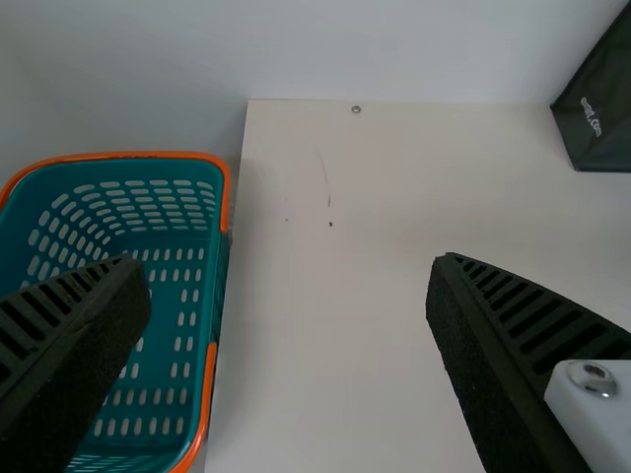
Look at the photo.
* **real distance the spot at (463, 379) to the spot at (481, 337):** 1.4 cm
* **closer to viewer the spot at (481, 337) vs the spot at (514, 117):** the spot at (481, 337)
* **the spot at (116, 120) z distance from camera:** 64.0 cm
